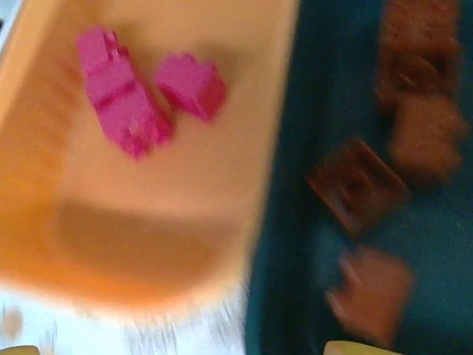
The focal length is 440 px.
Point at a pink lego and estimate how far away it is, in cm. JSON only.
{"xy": [192, 85], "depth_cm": 23.2}
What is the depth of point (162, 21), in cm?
29.6
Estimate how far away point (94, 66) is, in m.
0.263
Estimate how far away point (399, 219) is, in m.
0.208
